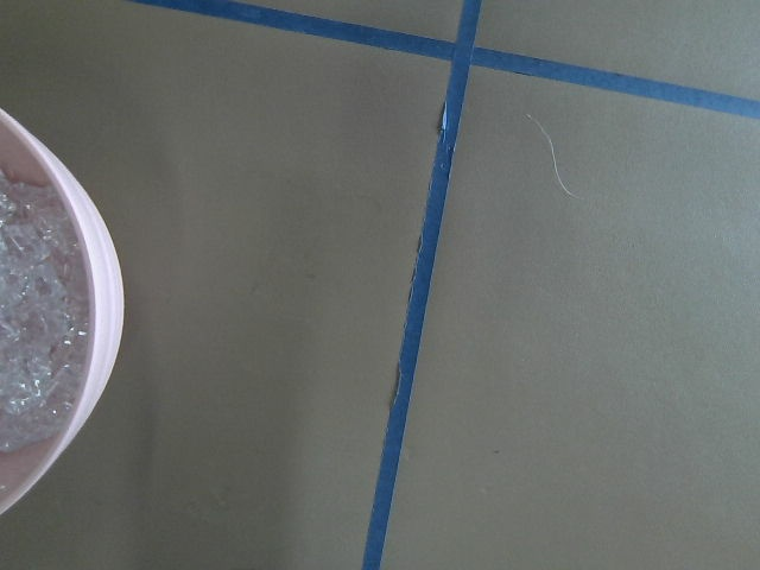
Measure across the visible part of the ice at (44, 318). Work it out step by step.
Actual span ≈ 12.3 cm
Edge pixels: (44, 188), (44, 438)
Span in the image = 438 − 188 = 250 px
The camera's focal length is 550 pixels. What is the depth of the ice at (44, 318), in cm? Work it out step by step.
Depth = focal length × actual span ÷ span in the image = 550 × 12.3 ÷ 250 = 27.1 cm
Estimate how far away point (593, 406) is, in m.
0.319
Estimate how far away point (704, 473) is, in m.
0.322
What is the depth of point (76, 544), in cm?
31.3
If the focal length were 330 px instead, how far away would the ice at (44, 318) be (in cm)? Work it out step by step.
Depth = focal length × actual span ÷ span in the image = 330 × 12.3 ÷ 250 = 16.2 cm
